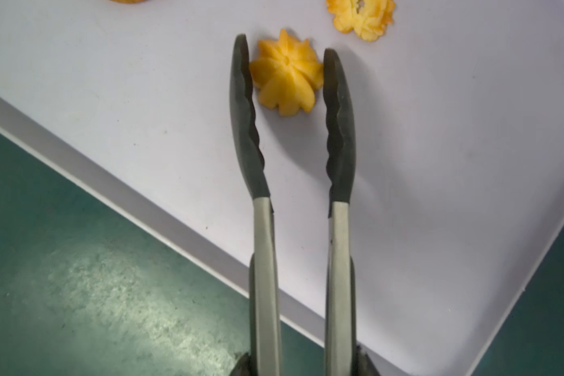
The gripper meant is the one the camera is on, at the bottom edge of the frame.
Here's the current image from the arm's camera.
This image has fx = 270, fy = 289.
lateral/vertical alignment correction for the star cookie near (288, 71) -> 9 mm to the left, 88 mm up.
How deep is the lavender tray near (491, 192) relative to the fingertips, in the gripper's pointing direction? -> Roughly 109 mm.
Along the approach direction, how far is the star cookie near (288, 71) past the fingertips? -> Roughly 107 mm.
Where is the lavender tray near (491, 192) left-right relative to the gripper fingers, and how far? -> 126 mm to the right.
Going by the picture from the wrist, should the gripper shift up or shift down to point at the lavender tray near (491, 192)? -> Up.
